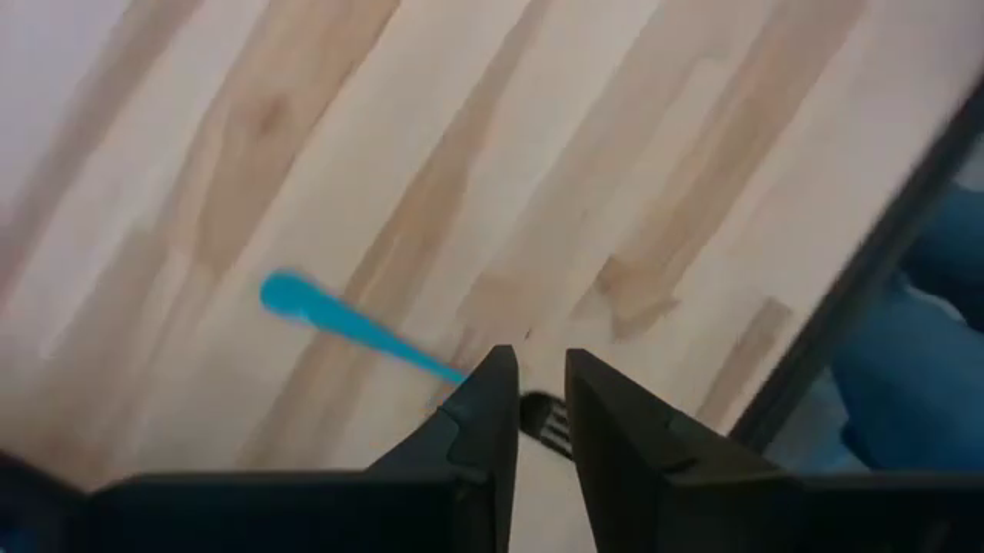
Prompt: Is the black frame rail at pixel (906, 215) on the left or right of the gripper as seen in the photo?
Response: Right

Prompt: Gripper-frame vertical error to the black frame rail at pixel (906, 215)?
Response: Up by 0.6 cm

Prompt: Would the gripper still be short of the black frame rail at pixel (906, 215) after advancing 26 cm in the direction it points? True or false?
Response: False

